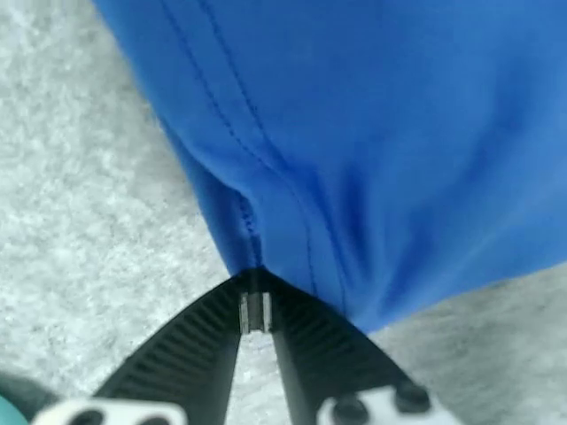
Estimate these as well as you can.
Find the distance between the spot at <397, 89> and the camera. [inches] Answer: About 4.6 inches.
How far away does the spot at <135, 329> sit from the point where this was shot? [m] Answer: About 0.158 metres.
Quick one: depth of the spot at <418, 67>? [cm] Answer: About 11.3 centimetres.
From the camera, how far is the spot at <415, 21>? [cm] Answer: About 10.8 centimetres.
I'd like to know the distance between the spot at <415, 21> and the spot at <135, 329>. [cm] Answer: About 14.4 centimetres.
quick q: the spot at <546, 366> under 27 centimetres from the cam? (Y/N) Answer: Y.
